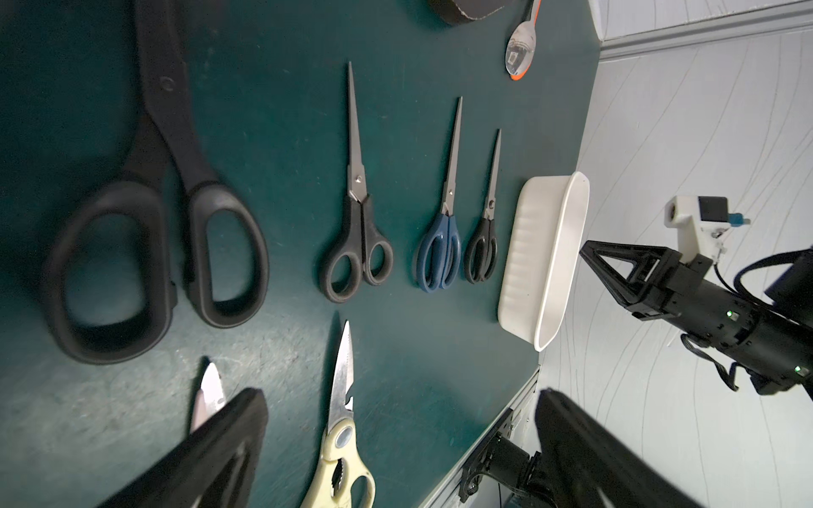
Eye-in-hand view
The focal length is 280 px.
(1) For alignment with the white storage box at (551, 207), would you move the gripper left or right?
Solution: right
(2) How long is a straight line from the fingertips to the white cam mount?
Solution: 41cm
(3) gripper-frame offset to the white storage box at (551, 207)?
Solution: 19cm right / 4cm down / 29cm forward
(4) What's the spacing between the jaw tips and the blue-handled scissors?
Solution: 18cm
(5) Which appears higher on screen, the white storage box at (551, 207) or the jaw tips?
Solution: the white storage box at (551, 207)
